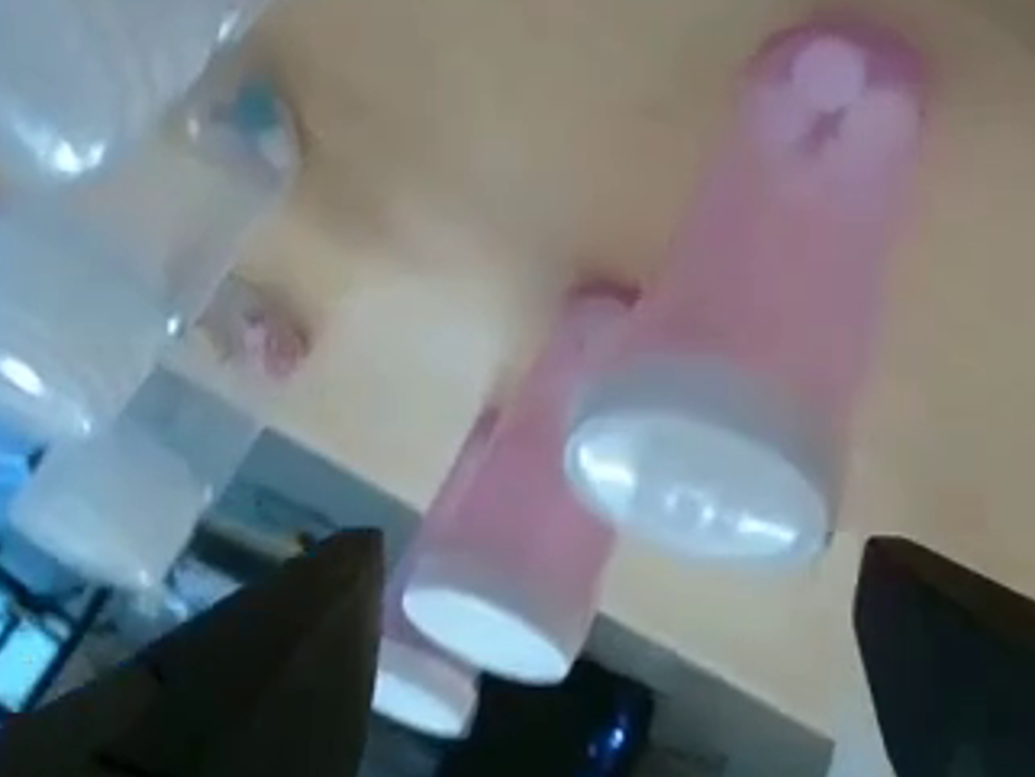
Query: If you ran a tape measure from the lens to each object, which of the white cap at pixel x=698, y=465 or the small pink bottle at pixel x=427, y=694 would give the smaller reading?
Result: the white cap
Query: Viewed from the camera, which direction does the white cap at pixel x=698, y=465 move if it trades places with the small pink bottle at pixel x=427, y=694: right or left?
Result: left
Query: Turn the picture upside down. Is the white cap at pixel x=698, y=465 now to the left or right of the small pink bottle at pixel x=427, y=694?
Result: left
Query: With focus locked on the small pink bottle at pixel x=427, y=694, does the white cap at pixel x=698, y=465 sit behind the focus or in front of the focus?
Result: in front of the focus
